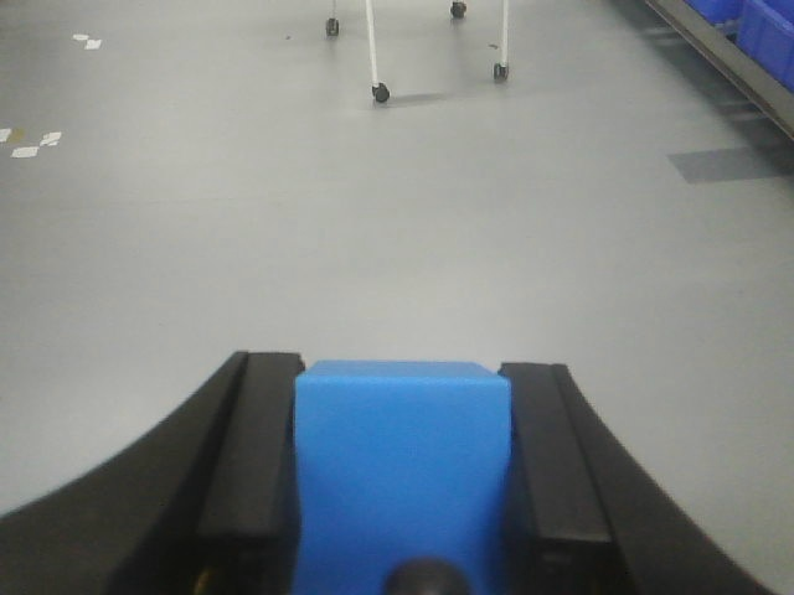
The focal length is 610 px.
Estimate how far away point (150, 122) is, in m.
1.88
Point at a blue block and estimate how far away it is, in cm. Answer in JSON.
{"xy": [403, 440], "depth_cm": 11.7}
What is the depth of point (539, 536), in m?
0.09
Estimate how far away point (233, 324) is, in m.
1.37
